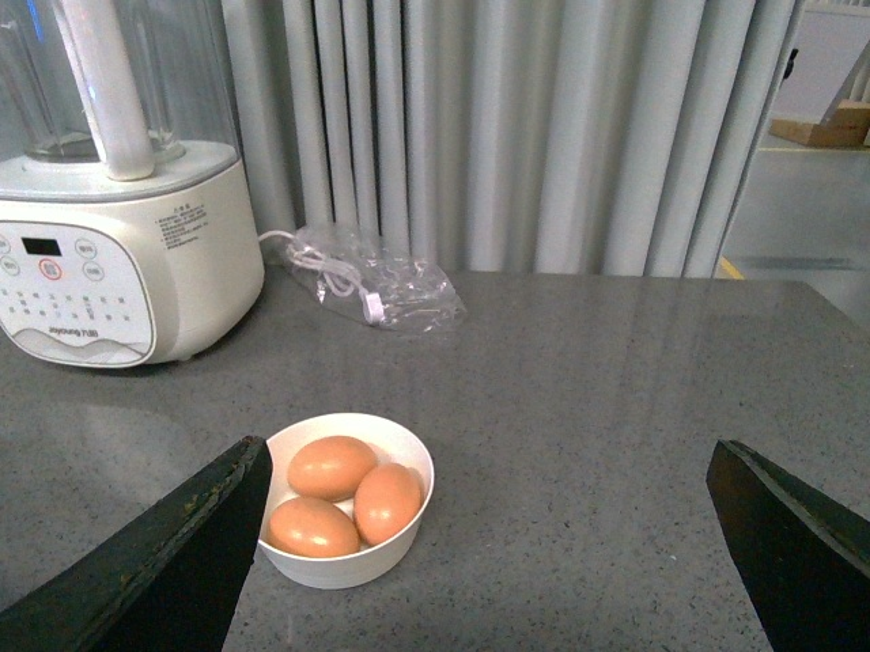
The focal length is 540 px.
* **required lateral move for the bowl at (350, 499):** Left
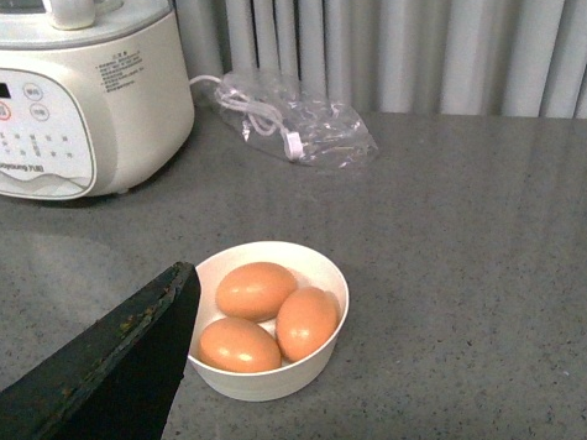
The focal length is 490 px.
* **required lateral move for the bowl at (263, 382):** Left
